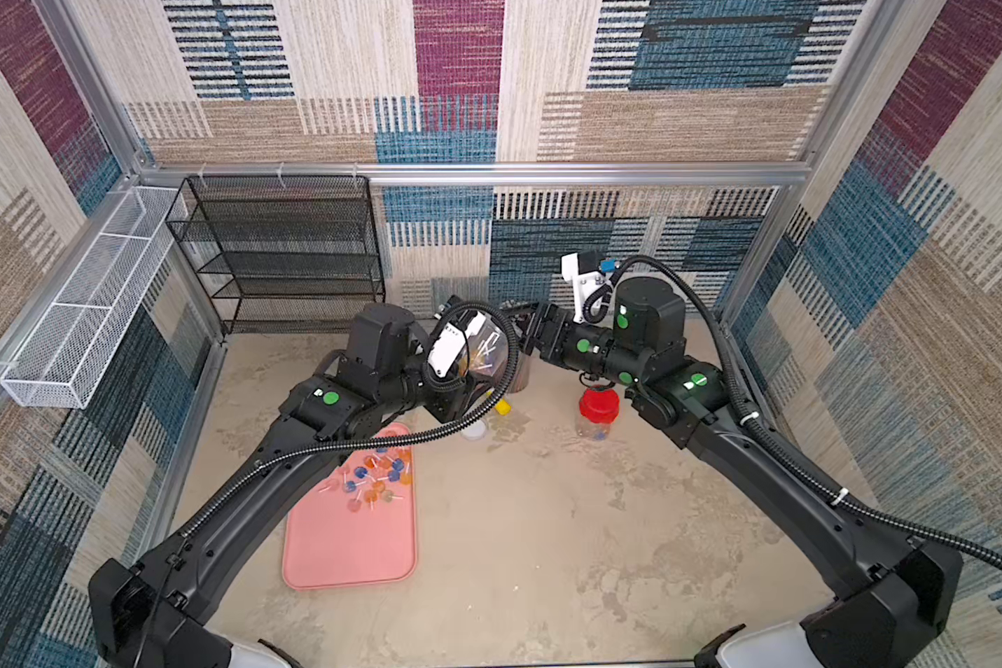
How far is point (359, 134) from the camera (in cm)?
92.3
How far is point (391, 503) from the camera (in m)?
0.94
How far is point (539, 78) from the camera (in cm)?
85.4
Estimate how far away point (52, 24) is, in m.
0.75
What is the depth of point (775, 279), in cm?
109.8
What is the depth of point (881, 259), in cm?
81.5
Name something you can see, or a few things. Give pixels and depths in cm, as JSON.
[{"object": "black wire shelf rack", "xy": [262, 248], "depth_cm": 110.6}, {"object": "white wire mesh basket", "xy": [58, 363], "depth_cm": 71.4}]
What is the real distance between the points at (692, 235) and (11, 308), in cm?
116.8
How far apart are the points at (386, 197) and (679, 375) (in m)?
0.69
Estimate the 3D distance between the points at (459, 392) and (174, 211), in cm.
60.8
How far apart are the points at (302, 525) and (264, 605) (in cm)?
13.6
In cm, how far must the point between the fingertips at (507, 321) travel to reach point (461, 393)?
13.6
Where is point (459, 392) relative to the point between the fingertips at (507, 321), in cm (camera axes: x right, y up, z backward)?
-6.5, -9.2, 8.0
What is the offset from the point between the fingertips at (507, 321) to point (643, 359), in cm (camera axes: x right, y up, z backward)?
12.2, -5.5, 17.0
